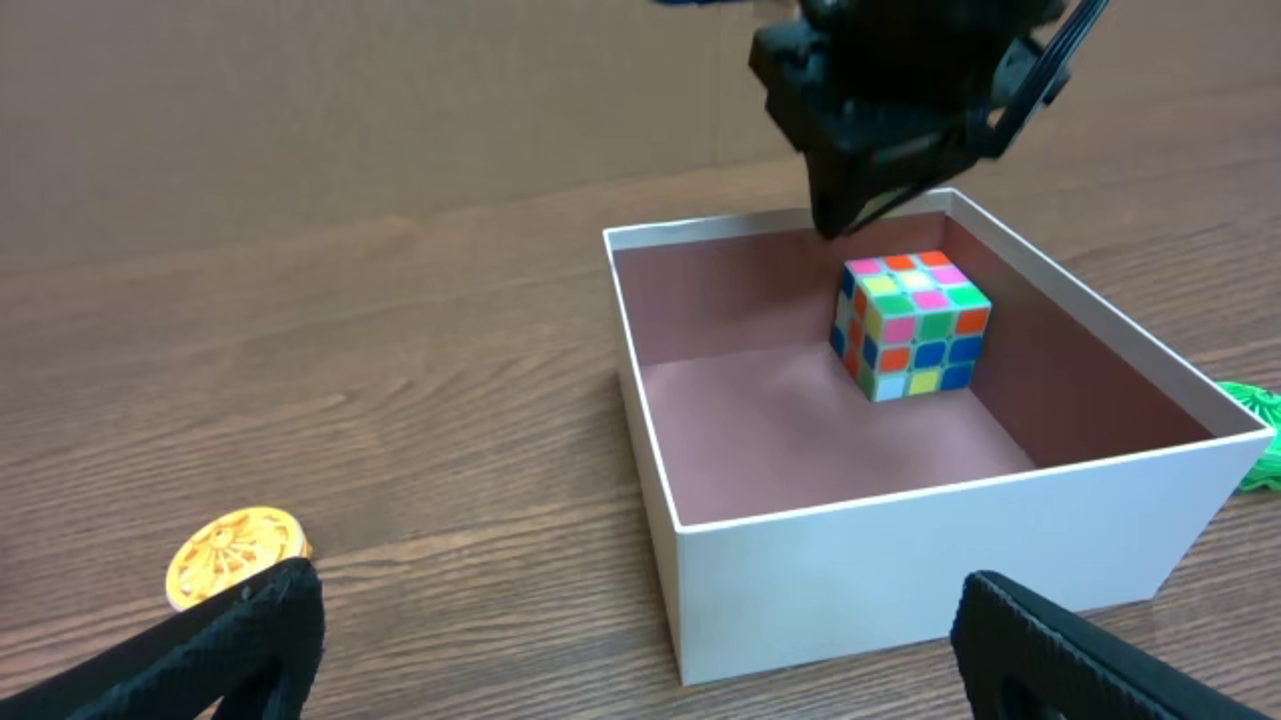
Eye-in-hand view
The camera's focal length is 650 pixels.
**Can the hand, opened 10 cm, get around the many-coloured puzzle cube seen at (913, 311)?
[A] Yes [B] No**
[A]

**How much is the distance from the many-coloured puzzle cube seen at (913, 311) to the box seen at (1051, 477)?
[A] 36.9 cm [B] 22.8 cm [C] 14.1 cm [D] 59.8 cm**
[C]

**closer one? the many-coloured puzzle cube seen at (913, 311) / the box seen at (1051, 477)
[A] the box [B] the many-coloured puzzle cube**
[A]

